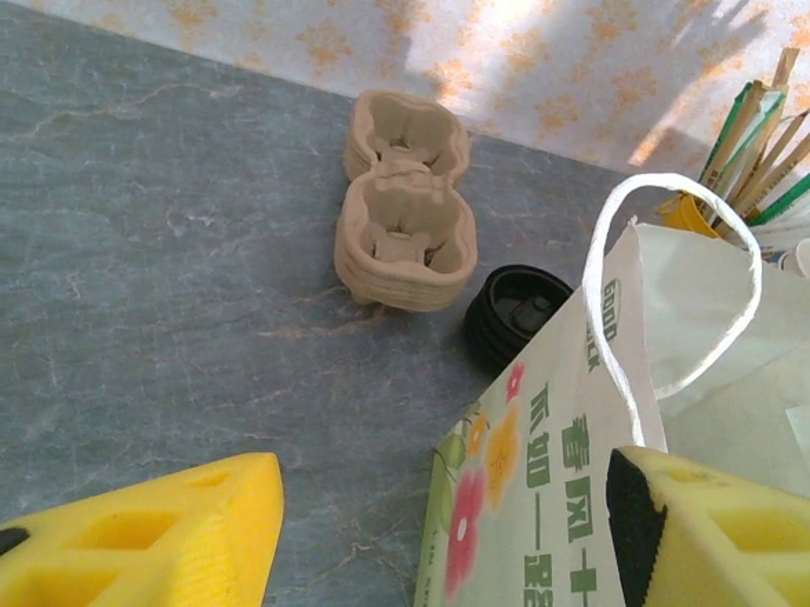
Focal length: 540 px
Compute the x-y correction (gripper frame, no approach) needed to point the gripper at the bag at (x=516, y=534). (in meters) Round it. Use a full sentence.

In the tool frame, pointing the fingers straight at the bag at (x=516, y=534) calls for a shift of 0.03 m to the right and 0.12 m down.

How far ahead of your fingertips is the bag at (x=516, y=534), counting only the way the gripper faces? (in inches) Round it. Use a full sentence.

The remaining forward travel before the fingers are even with the bag at (x=516, y=534) is 3 in.

